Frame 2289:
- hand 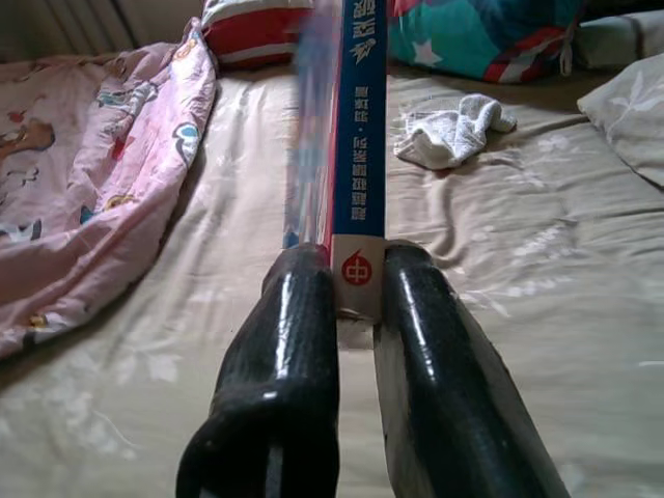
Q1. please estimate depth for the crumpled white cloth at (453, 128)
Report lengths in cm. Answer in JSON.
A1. {"result_cm": 65.4}

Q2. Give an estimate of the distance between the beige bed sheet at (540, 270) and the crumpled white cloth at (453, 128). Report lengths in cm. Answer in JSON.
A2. {"result_cm": 29.7}

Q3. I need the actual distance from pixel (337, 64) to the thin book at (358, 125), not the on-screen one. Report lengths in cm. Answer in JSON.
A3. {"result_cm": 1.9}

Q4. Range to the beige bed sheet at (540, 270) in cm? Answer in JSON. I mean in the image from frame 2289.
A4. {"result_cm": 44.8}

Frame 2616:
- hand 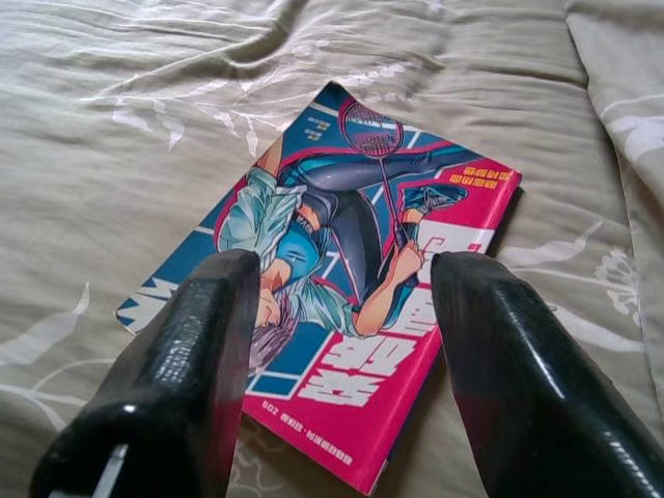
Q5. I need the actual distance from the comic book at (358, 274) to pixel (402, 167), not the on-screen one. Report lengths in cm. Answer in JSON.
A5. {"result_cm": 8.4}

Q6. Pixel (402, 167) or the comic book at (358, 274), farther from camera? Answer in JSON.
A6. {"result": "pixel (402, 167)"}

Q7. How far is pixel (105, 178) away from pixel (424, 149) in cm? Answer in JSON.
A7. {"result_cm": 21.9}

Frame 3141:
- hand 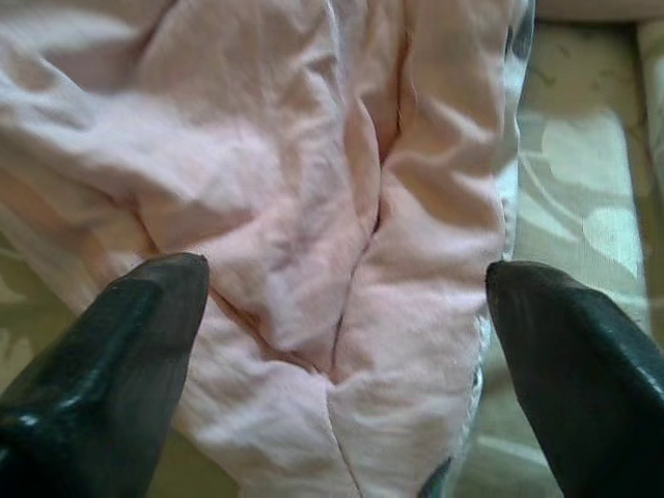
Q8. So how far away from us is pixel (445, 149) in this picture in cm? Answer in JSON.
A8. {"result_cm": 14.3}

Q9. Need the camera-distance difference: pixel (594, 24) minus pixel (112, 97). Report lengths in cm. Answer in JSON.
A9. {"result_cm": 5.9}

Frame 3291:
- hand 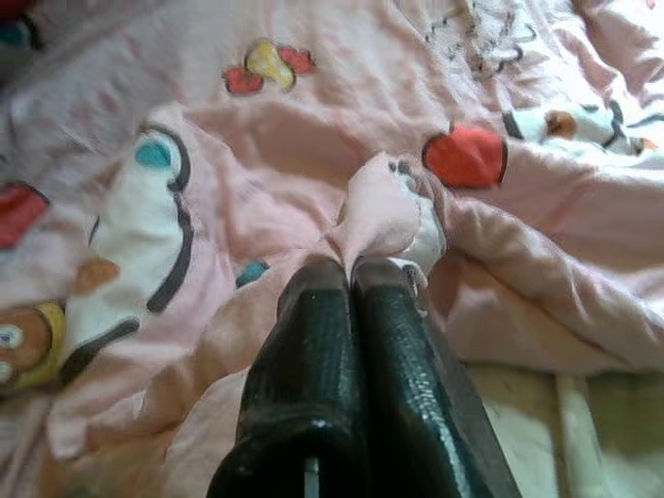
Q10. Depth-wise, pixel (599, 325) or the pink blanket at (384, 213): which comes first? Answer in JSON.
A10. {"result": "pink blanket at (384, 213)"}

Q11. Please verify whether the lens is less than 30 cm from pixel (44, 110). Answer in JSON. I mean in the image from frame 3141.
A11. {"result": true}

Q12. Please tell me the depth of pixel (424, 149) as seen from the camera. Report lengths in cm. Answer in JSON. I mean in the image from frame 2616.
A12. {"result_cm": 27.8}

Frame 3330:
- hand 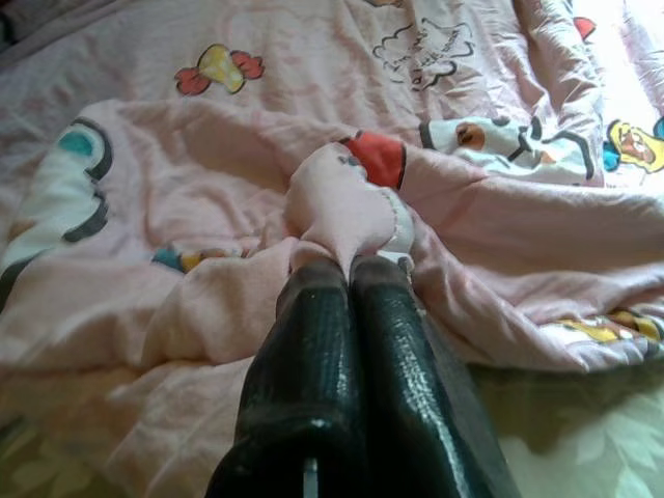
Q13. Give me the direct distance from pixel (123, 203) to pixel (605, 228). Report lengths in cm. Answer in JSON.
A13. {"result_cm": 38.4}

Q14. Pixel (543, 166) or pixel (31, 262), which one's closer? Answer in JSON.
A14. {"result": "pixel (31, 262)"}

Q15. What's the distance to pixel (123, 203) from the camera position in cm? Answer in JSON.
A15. {"result_cm": 32.5}

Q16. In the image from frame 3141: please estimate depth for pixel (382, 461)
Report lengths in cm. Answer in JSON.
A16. {"result_cm": 12.6}

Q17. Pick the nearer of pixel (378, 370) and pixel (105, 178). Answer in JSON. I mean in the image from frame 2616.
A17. {"result": "pixel (378, 370)"}

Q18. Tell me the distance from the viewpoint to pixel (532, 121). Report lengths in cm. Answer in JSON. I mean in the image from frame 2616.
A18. {"result_cm": 30.1}

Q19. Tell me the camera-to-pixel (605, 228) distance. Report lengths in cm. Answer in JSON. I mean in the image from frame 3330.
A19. {"result_cm": 32.7}

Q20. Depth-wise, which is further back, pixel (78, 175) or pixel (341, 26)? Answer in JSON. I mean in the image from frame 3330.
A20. {"result": "pixel (341, 26)"}

